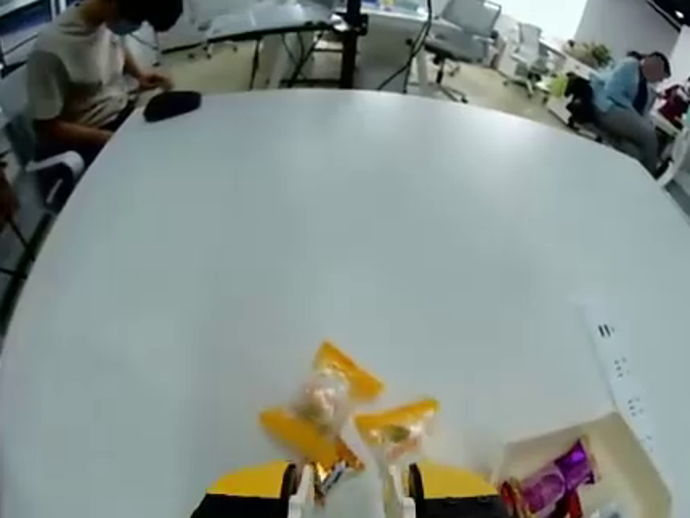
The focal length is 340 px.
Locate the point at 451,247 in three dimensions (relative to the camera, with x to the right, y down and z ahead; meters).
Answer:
(0.100, -0.012, 0.311)

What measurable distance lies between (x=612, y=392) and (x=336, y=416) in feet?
0.82

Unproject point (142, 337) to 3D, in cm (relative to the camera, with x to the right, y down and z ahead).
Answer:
(-15.6, 5.5, 22.2)

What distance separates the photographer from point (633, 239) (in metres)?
0.38

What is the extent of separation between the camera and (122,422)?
17.8 centimetres

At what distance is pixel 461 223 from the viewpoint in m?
0.34

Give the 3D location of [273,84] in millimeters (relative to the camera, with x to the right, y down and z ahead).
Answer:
(-399, -997, 1712)

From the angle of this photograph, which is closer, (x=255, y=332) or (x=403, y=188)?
(x=255, y=332)

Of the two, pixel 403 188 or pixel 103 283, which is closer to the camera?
pixel 103 283

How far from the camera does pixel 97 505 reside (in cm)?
13.4

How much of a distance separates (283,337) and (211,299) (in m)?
0.07

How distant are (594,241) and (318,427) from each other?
40.3 cm

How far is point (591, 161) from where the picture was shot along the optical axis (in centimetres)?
53.0

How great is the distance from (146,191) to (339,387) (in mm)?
307

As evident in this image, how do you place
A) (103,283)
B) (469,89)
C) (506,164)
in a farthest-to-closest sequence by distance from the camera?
(469,89)
(506,164)
(103,283)

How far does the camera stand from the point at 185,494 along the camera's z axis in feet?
0.51

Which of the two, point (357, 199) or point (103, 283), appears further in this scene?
point (357, 199)

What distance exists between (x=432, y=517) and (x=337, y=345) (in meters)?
0.17

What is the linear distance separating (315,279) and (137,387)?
0.16 meters

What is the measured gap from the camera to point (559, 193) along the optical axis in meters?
0.41

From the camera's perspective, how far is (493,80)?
333.7 cm

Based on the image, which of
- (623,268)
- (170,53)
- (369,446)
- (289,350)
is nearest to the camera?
(369,446)

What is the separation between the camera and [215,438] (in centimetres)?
18.2
